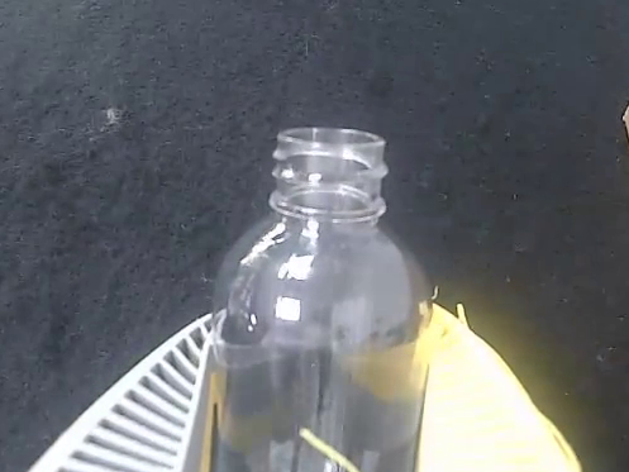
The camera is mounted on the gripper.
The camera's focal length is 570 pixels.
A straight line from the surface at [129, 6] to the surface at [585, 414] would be twenty-eight centimetres long.
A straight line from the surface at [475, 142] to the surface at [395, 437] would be sixteen centimetres long.
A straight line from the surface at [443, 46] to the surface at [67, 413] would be twenty-two centimetres long.
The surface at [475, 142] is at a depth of twenty-three centimetres.
